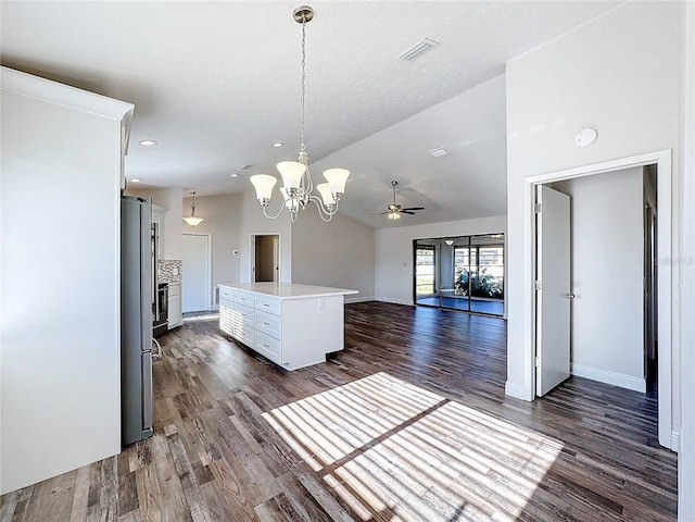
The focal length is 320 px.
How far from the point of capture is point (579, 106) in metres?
2.58

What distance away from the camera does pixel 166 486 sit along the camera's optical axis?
1.85 metres

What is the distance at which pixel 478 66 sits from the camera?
297 centimetres

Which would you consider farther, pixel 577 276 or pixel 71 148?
pixel 577 276

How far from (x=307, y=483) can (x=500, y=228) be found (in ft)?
23.6

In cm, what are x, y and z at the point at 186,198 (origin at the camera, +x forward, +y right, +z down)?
(828, -423, -164)

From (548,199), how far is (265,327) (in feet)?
11.5

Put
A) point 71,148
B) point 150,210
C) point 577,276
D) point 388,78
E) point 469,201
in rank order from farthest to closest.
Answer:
point 469,201 → point 577,276 → point 388,78 → point 150,210 → point 71,148

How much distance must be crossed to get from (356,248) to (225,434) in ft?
26.3

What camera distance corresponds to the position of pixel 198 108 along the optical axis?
323 cm

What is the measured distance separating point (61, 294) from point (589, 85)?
4.09 metres

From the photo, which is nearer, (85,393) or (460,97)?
(85,393)

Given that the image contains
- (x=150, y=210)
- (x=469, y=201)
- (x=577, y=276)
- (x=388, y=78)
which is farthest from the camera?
(x=469, y=201)

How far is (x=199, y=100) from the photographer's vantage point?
10.1ft

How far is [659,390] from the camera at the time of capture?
2248 mm

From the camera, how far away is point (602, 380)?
3363 mm

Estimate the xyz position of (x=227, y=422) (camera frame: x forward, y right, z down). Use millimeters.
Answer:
(2578, -979, 1316)

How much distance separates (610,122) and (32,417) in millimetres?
4426

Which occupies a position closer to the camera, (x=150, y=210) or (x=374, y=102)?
(x=150, y=210)

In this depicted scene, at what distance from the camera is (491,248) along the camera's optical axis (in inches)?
321

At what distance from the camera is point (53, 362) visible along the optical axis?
1.96 metres

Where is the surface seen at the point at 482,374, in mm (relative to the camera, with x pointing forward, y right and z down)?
(3648, 1561, 1310)

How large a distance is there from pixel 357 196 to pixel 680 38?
662 centimetres
